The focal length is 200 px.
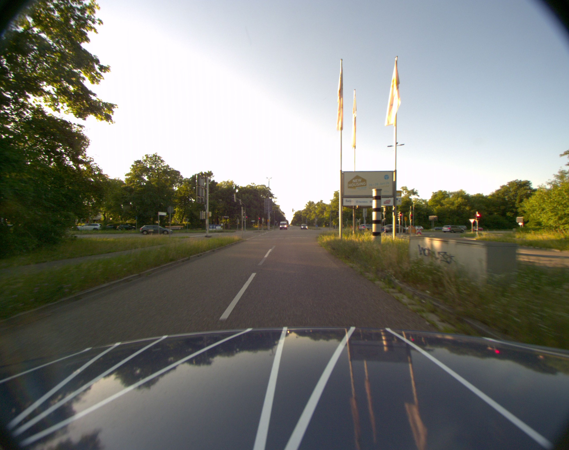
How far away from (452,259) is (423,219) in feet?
292

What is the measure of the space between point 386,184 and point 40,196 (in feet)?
59.0

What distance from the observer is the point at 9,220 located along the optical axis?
360 inches

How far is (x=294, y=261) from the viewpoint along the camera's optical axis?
862cm

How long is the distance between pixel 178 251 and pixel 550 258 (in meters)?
18.9

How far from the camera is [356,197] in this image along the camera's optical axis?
12.0 meters

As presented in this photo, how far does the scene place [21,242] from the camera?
8.01 m

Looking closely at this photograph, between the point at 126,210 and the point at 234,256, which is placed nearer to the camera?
the point at 234,256

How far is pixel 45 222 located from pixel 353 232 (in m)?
17.1

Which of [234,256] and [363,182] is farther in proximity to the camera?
[363,182]

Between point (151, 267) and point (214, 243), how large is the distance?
6.32 m

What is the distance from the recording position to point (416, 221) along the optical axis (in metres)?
74.5

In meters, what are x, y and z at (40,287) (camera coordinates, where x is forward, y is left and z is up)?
(4.10, 5.03, -1.23)

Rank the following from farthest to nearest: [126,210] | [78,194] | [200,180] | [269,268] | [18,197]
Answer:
[126,210] → [200,180] → [78,194] → [18,197] → [269,268]

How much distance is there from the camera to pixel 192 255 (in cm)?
987

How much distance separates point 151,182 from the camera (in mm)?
45417

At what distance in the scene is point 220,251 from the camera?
12678mm

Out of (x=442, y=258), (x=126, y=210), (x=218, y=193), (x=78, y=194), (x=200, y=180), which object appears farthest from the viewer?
(x=218, y=193)

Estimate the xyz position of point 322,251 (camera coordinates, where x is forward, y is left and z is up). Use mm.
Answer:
(11286, -2072, -1367)

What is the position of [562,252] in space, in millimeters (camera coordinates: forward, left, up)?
(13602, -18858, -1717)

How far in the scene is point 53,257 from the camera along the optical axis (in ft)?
28.5

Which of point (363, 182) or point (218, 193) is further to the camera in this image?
point (218, 193)

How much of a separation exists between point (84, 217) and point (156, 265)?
10.5 metres
